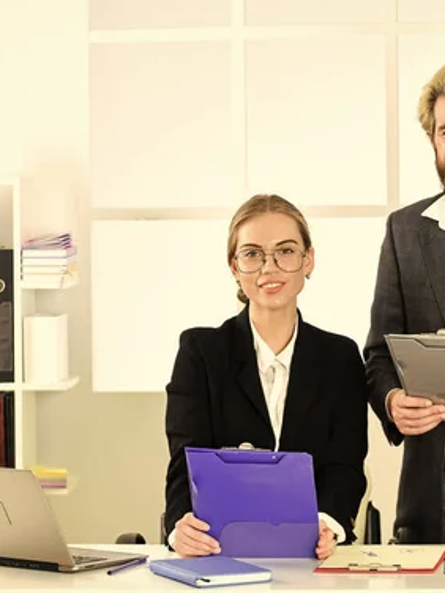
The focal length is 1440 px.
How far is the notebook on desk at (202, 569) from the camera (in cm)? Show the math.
Edges: (158, 575), (267, 569)
Real size ≈ 22.9 cm
Size in the image = √((267 − 158)² + (575 − 569)²) = 109 px
Depth = focal length × real size ÷ size in the image = 1440 × 22.9 ÷ 109 = 302.5 cm
